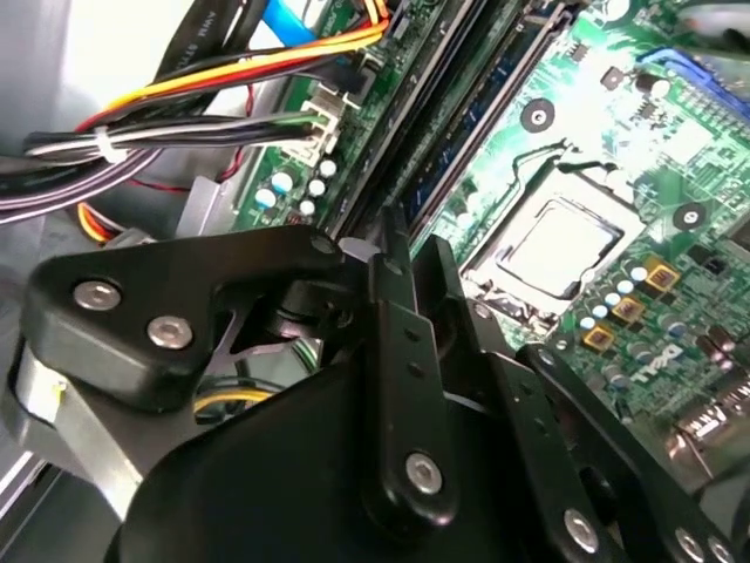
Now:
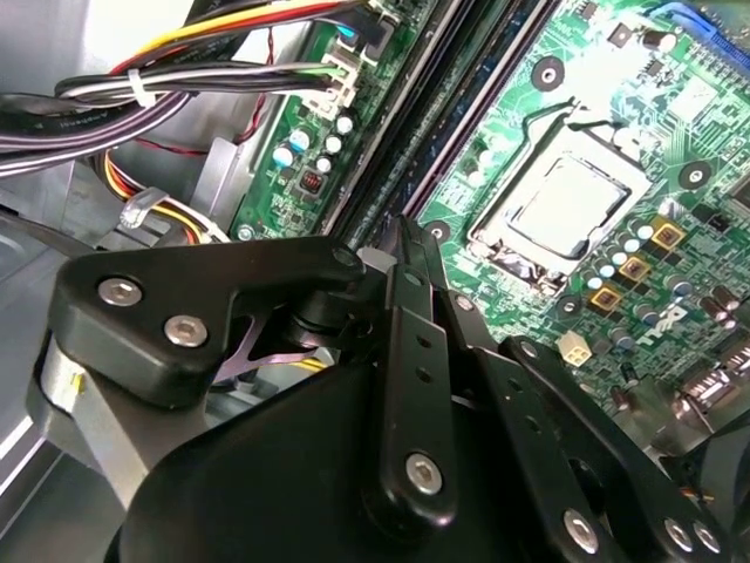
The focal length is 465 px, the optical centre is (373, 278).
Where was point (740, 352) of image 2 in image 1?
[736, 390]
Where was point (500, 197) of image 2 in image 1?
[491, 238]
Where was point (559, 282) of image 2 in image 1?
[551, 320]
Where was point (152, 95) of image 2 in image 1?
[121, 152]
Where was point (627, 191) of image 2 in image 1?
[620, 233]
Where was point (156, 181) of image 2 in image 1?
[137, 218]
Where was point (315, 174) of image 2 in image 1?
[299, 215]
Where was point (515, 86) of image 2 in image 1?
[504, 127]
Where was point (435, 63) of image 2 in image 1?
[420, 106]
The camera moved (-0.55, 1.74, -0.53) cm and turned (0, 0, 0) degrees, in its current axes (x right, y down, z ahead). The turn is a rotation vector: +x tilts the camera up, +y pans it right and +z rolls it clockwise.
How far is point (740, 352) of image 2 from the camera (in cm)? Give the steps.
Match in image 1: (736, 390)
Lens distortion: small
With the camera's turn undone = (736, 390) rotated by (0, 0, 0) degrees = (736, 390)
Disparity in y = 390 − 352 = 38 px
Pixels from centre = 390 − 278 = 112 px
Depth = (focal length × move down − pixels from centre × move ahead) / disparity = (465 × 1.74 − 112 × (-0.53)) / 38 = (809.1 − (-59.36)) / 38 = 868.46 / 38 = 22.9 cm
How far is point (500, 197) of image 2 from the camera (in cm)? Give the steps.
Match in image 1: (491, 238)
Lens distortion: small
With the camera's turn undone = (491, 238) rotated by (0, 0, 0) degrees = (491, 238)
Disparity in y = 238 − 197 = 41 px
Pixels from centre = 238 − 278 = -40 px
Depth = (focal length × move down − pixels from centre × move ahead) / disparity = (465 × 1.74 − (-40) × (-0.53)) / 41 = (809.1 − 21.2) / 41 = 787.9 / 41 = 19.2 cm
